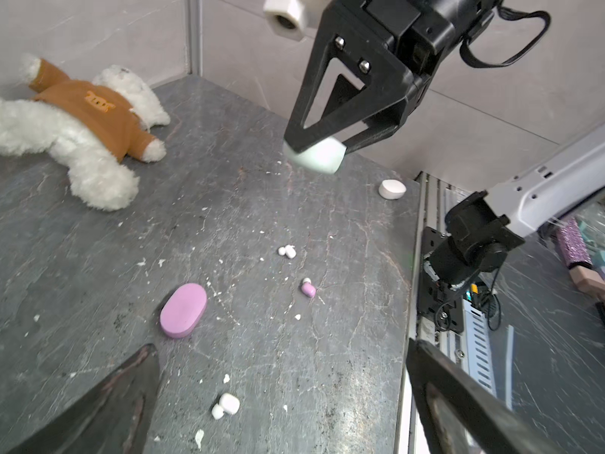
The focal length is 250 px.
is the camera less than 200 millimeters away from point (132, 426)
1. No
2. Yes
2. Yes
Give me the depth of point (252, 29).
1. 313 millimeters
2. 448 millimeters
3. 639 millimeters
3. 639 millimeters
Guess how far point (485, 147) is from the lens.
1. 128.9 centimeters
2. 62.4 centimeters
2. 62.4 centimeters
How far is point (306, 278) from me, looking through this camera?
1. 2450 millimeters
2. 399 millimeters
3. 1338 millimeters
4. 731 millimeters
2. 399 millimeters
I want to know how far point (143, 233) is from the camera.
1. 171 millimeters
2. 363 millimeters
2. 363 millimeters
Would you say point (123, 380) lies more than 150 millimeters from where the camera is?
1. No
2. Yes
1. No
